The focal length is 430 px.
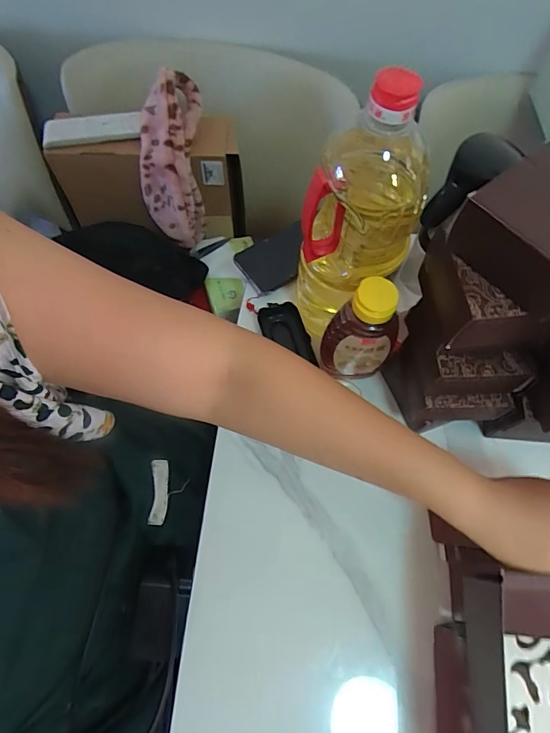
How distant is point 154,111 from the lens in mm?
590

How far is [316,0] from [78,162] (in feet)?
1.249

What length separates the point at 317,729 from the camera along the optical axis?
38.5 cm

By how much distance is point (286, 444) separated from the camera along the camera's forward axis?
35.5cm

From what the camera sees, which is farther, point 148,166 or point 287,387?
point 148,166

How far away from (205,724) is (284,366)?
0.338 meters

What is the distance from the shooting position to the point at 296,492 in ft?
1.546

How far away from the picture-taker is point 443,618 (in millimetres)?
417

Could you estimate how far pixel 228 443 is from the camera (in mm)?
491

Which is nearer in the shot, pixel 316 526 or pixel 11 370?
pixel 11 370

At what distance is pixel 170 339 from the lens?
0.303 meters

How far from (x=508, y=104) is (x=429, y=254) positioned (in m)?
0.509

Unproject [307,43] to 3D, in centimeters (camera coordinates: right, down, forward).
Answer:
(4.6, -45.8, 60.9)

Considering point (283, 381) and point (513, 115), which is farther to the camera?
point (513, 115)

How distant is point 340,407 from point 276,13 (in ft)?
1.679

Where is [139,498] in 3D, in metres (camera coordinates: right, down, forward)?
(-0.142, 0.138, 0.448)

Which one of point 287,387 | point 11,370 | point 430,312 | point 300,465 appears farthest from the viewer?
point 300,465

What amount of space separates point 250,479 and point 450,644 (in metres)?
0.246

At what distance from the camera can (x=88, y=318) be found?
264mm

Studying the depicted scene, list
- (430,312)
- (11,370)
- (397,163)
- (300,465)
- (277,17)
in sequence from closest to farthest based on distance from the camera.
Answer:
(11,370), (397,163), (430,312), (300,465), (277,17)

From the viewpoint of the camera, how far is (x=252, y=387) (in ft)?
1.086

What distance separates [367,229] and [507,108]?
506 mm

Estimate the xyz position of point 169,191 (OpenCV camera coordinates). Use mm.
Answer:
(-151, -253, 618)
